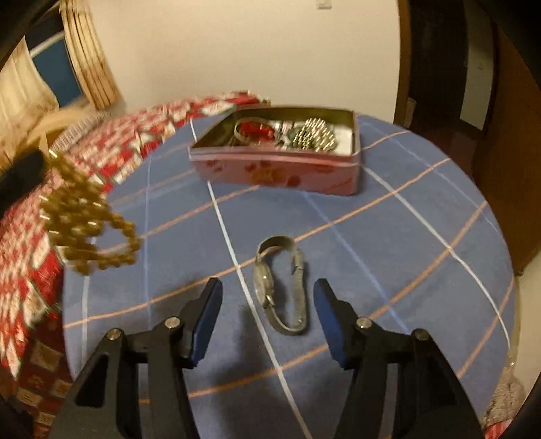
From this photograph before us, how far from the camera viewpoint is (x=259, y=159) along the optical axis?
205 millimetres

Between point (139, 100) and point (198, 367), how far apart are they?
2.57 m

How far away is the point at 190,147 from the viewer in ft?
0.77

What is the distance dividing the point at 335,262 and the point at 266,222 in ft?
0.25

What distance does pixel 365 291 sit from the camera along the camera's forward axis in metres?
0.14

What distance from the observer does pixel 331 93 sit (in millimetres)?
1099

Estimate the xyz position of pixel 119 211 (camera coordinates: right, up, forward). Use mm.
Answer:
(-209, 28, 245)

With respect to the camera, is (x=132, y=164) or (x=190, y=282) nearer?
(x=190, y=282)

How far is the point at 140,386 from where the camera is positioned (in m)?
0.11

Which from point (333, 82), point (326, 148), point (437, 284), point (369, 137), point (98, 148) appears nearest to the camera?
point (437, 284)

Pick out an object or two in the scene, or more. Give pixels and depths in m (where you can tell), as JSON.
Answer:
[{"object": "necklace", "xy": [85, 220]}, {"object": "silver wristwatch", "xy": [282, 287], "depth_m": 0.153}, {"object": "pink tin", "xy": [277, 168], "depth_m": 0.206}, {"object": "blue checked tablecloth", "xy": [389, 236], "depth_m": 0.164}]

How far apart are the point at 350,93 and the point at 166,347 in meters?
1.46

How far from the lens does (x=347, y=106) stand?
1.12 m

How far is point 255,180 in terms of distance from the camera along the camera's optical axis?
0.23 m

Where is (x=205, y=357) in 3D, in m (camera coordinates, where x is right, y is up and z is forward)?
(-0.042, -0.092, 0.125)

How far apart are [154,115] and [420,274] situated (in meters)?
0.83

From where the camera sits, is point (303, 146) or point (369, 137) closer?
point (303, 146)

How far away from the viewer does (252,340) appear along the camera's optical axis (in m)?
0.13
